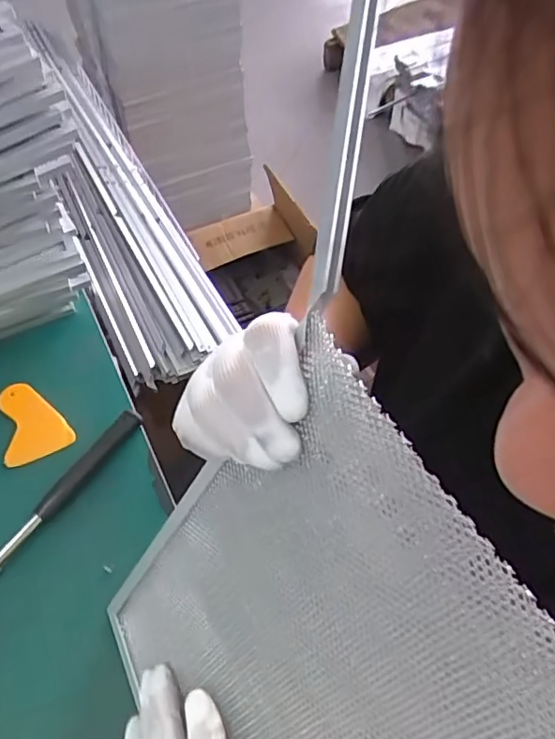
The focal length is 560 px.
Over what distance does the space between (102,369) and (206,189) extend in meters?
1.190

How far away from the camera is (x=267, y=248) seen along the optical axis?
1.246 metres

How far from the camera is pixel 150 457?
21.92 inches

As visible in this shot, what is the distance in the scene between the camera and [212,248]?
1232 millimetres

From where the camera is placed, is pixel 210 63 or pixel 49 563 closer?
pixel 49 563

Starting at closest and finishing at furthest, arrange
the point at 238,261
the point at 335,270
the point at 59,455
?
the point at 335,270, the point at 59,455, the point at 238,261

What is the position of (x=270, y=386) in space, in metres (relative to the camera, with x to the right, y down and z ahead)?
(-0.004, 0.008, 0.270)

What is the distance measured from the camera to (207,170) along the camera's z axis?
1636 mm

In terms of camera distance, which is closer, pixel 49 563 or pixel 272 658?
pixel 272 658

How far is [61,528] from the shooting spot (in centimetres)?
50.7

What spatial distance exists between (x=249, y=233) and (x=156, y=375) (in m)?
0.555

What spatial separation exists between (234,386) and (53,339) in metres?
0.445

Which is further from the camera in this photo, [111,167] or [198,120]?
[198,120]

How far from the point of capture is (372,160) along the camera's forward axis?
133.8cm

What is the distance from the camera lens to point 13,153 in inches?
19.32

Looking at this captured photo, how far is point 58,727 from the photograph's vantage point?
0.447 m

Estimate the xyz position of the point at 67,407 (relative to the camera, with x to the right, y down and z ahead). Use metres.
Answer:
(-0.225, 0.040, 0.588)

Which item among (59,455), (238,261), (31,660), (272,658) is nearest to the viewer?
(272,658)

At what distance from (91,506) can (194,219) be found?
4.404 feet

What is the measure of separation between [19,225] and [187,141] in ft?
3.625

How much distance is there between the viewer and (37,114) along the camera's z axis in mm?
485

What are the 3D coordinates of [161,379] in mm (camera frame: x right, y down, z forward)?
(-170, 14, 812)

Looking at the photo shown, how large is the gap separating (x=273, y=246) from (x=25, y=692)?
982mm
